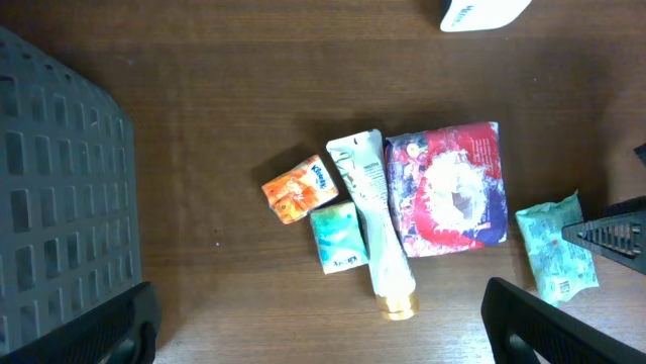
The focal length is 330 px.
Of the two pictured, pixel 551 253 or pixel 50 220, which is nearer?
pixel 50 220

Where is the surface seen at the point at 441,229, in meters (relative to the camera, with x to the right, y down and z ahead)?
(0.124, 0.049, 0.347)

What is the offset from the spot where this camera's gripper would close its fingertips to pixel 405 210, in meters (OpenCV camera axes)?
(0.087, -0.004, 0.253)

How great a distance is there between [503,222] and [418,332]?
171 mm

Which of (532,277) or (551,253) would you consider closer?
(551,253)

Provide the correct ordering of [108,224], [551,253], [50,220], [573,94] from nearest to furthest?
1. [50,220]
2. [108,224]
3. [551,253]
4. [573,94]

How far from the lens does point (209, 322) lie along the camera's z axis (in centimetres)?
39.7

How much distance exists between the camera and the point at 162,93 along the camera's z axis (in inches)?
15.33

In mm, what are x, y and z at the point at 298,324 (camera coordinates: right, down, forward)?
(-32, 173, 401)

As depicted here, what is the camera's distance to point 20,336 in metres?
0.199

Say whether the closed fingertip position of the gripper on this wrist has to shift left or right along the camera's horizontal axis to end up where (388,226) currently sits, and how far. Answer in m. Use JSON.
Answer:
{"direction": "right", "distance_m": 0.069}

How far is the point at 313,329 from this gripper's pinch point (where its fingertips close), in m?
0.340

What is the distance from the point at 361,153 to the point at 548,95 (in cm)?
25.5

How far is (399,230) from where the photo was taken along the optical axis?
0.351 meters

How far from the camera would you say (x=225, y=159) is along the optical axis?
39.4 cm

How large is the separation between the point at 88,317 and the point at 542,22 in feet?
1.700

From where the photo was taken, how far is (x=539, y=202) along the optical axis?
409 mm

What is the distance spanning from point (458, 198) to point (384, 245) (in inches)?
3.64

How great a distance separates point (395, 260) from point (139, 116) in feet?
1.117

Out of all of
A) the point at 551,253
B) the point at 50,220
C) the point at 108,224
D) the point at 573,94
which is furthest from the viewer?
the point at 573,94

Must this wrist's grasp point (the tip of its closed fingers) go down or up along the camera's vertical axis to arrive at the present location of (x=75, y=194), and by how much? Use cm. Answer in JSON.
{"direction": "up", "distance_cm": 2.4}

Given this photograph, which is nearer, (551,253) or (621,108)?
(551,253)

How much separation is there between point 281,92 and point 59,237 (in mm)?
259

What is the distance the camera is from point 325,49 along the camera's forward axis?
1.297ft

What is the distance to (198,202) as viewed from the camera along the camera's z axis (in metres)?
0.394

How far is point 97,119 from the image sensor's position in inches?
12.35

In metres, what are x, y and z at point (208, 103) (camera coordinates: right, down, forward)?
(-0.139, -0.095, 0.392)
